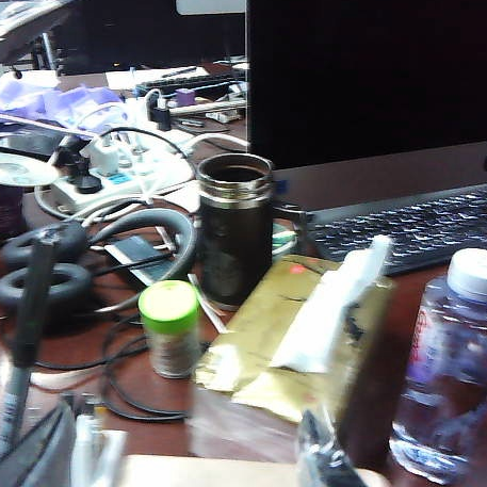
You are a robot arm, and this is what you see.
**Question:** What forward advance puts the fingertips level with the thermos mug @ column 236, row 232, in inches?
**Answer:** About 13.7 in.

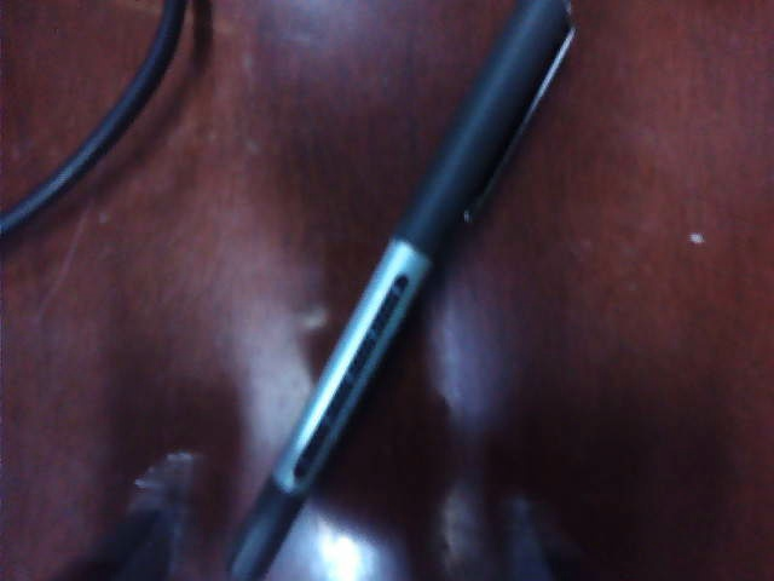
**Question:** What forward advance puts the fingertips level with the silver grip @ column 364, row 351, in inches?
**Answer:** About 0.9 in.

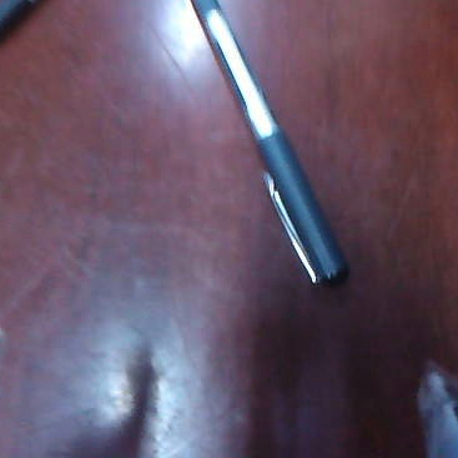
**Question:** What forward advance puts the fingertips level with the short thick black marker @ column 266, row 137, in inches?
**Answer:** About 4.9 in.

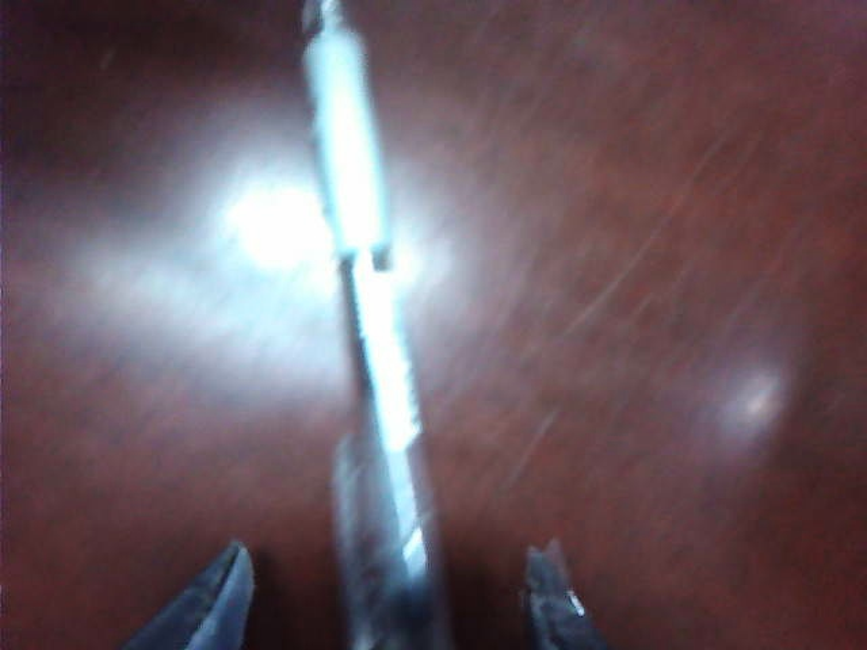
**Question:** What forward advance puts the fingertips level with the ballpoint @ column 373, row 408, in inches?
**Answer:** About 1.0 in.

